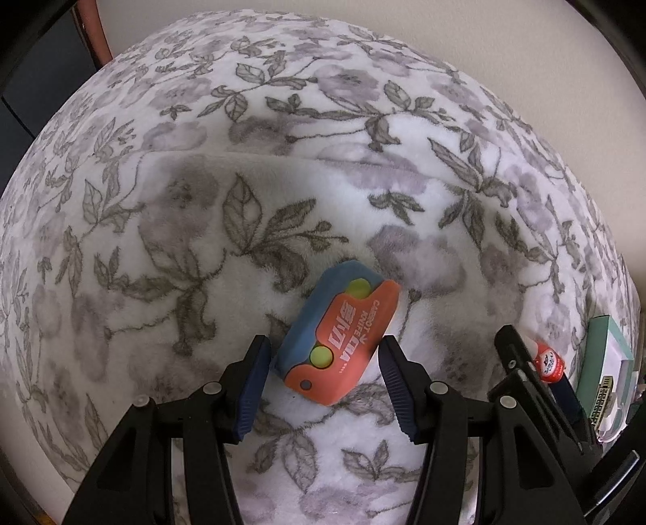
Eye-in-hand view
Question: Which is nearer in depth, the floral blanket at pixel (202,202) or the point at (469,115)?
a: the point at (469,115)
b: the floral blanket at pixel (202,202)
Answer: b

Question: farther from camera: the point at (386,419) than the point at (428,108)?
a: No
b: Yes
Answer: a

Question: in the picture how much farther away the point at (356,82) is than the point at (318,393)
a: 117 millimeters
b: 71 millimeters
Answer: b

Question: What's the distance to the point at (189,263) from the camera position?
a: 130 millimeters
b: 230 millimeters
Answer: a

